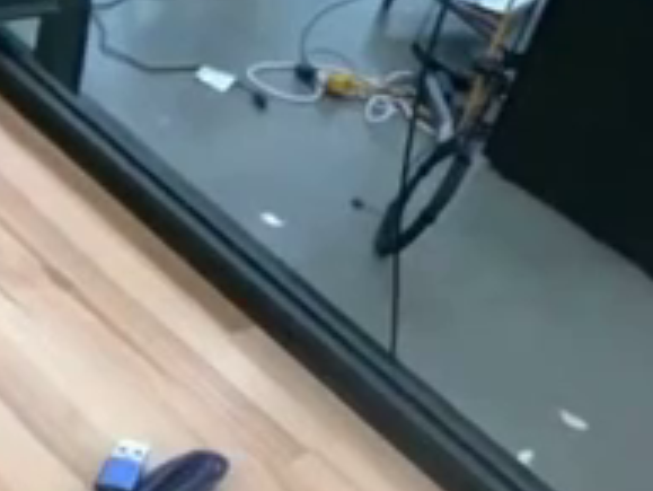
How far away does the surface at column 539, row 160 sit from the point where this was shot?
269.6 centimeters
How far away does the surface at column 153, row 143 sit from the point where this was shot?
243.0 centimeters
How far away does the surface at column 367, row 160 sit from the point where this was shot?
266.0 centimeters
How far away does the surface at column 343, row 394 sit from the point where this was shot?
52.8 centimeters
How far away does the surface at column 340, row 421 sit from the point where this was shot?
51.5 centimeters
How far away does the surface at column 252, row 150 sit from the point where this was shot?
254.2 centimeters
